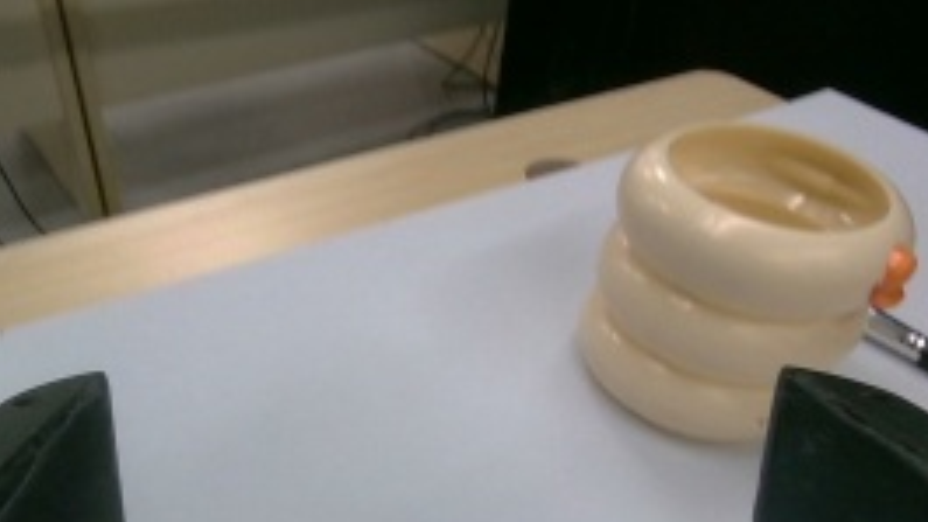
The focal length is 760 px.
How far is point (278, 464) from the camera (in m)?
0.29
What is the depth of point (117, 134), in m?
1.66
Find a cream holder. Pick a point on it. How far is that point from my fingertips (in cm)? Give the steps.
Where the fingertips would meet: pixel (429, 408), depth ≈ 11.4 cm
Cream holder: pixel (765, 229), depth ≈ 24.6 cm
Ahead = object depth - fingertip depth = 24.6 - 11.4 = 13.2 cm
Right of the fingertips ≈ 12.0 cm
Down from the fingertips ≈ -4.9 cm
Distance = sqrt(ahead^2 + right^2 + down^2) = sqrt(13.2^2 + 12.0^2 + (-4.9)^2) = 18.5 cm
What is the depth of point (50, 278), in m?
0.40
